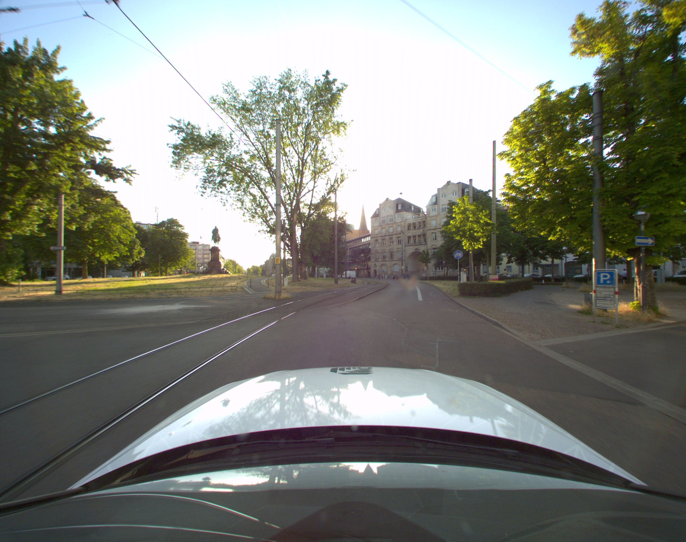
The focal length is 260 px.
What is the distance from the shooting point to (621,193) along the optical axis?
8.98 m

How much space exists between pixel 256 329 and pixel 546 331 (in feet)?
26.6

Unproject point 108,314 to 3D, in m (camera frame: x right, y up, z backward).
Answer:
(-9.20, -1.69, -9.88)

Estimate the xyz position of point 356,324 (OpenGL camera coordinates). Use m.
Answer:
(0.28, -1.66, -7.81)

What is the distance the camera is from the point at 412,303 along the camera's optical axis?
1434 cm

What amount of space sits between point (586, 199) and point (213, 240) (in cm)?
5946

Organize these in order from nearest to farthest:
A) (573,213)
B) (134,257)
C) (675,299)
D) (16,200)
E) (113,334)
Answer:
(113,334) < (573,213) < (675,299) < (16,200) < (134,257)

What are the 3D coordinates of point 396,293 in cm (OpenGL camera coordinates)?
(392, -193, -2086)

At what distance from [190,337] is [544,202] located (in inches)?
583

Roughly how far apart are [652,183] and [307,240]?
3100 cm

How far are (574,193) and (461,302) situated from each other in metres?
6.63

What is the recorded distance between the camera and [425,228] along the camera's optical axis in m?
72.7

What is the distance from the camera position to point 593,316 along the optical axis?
931 cm

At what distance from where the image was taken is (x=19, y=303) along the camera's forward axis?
14.8 meters

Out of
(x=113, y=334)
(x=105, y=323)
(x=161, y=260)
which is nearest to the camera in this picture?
(x=113, y=334)

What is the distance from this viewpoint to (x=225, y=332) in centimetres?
710

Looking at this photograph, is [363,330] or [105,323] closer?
[363,330]

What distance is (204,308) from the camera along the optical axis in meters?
11.6

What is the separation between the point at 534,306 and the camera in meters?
12.0

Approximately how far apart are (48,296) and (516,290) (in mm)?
33166

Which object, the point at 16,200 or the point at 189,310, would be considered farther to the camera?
the point at 16,200

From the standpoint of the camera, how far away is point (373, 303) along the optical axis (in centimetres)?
1421

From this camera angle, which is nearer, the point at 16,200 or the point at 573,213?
the point at 573,213
